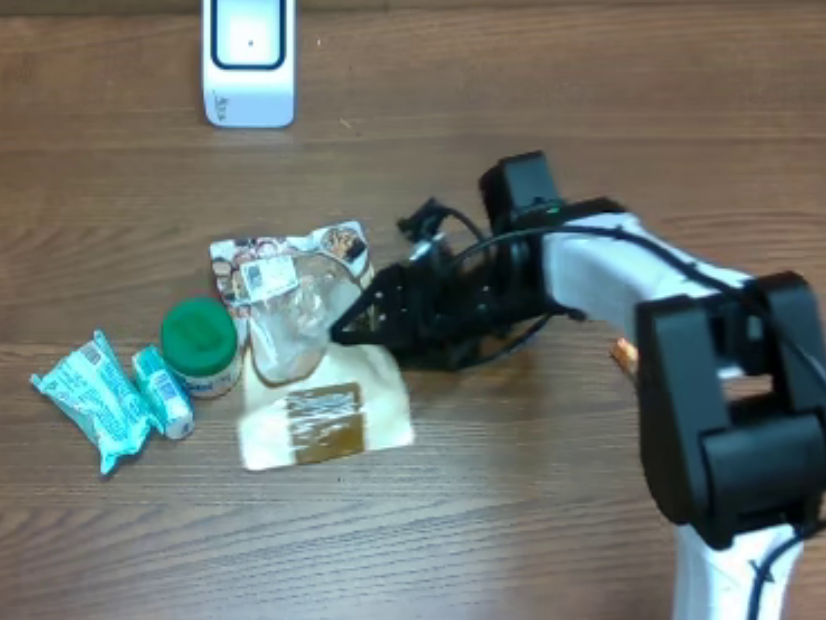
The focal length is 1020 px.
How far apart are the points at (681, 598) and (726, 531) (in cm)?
9.6
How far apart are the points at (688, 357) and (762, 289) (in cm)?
5.7
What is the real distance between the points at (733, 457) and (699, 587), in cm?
10.4
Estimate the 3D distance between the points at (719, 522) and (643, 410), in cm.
7.2
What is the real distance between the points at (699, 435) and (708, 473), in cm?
2.1
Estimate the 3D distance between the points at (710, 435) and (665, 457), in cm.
2.8
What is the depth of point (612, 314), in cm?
65.1
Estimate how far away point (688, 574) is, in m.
0.61
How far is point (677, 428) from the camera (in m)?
0.54
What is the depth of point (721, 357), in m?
0.58
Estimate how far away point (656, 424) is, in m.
0.56
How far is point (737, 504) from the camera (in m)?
0.55
